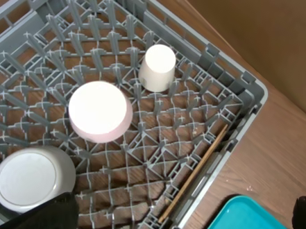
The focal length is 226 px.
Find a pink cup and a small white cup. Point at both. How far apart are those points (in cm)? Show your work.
Pink cup: pixel (99, 111), depth ≈ 39.8 cm
Small white cup: pixel (157, 66), depth ≈ 41.8 cm
Difference in the image plane ≈ 13.1 cm
Depth difference = 41.8 − 39.8 = 2.0 cm
Total distance = √(difference in the image plane² + depth difference²) = √(13.1² + 2.0²) = 13.3 cm
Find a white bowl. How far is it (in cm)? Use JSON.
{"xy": [34, 180], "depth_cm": 35.0}
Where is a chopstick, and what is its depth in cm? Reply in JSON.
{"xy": [193, 174], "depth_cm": 47.9}
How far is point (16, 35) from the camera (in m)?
0.449
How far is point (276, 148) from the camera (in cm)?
56.2
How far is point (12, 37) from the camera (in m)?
0.442
